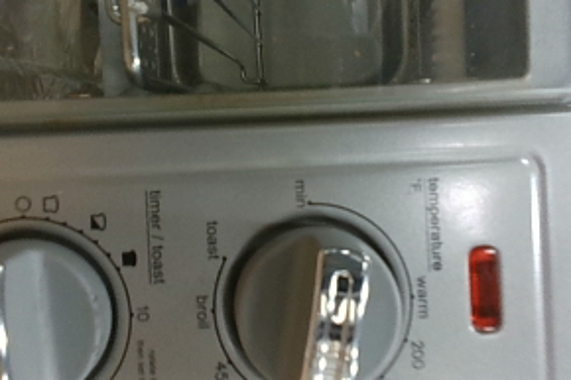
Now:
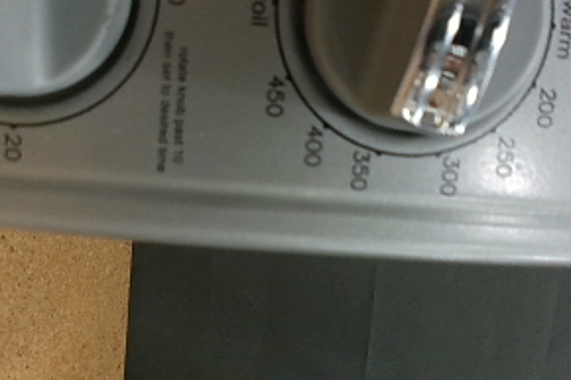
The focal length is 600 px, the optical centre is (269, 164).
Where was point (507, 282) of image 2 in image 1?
hidden
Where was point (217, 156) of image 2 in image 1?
out of view
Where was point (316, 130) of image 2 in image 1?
out of view
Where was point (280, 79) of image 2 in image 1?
[223, 364]
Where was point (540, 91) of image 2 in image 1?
[411, 344]
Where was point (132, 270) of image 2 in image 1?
hidden
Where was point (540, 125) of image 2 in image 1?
[415, 367]
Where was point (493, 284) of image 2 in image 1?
hidden
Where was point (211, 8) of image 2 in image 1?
[168, 320]
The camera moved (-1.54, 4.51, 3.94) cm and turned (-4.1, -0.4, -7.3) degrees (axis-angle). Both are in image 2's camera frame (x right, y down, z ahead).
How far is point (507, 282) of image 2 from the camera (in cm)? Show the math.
In image 1: hidden, so can't triangulate
Depth by eye ~ 43.1 cm
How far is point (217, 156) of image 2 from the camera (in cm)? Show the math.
In image 1: out of view, so can't triangulate
Depth by eye ~ 9.4 cm
